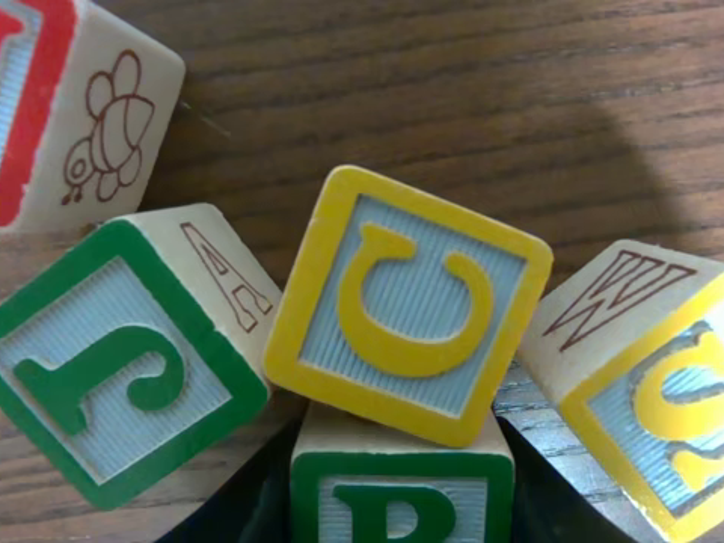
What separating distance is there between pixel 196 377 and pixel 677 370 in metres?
0.06

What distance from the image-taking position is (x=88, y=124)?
6.5cm

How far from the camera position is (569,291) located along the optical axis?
0.09 metres

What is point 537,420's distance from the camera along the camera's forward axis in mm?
94

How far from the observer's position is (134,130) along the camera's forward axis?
77mm

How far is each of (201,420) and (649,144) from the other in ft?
0.28

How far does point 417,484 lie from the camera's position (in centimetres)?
6.5

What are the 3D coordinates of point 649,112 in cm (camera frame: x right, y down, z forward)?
(5.1, -2.8, 8.3)

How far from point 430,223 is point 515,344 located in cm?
1.9

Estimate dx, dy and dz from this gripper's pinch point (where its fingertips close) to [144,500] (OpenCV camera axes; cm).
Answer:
(-4.9, 1.2, 0.6)

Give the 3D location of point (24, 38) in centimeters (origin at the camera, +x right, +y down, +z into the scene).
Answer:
(-3.8, -2.6, 5.7)

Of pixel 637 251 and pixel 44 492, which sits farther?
pixel 44 492

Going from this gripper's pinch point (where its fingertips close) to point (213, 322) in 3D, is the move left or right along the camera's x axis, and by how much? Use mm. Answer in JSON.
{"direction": "left", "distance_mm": 23}

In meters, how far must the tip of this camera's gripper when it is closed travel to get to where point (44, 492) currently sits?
0.07

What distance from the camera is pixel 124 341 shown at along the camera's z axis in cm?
6.3

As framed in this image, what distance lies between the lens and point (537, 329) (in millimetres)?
82

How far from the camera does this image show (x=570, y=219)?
87 millimetres

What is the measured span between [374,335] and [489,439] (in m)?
0.02

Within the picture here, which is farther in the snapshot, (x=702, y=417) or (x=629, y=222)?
(x=629, y=222)

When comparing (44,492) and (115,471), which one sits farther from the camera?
(44,492)

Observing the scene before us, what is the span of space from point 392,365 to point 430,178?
3.9 centimetres

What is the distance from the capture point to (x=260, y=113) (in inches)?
3.41

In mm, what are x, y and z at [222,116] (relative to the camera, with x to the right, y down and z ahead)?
(-24, -27, 87)

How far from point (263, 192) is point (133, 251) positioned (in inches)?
1.27
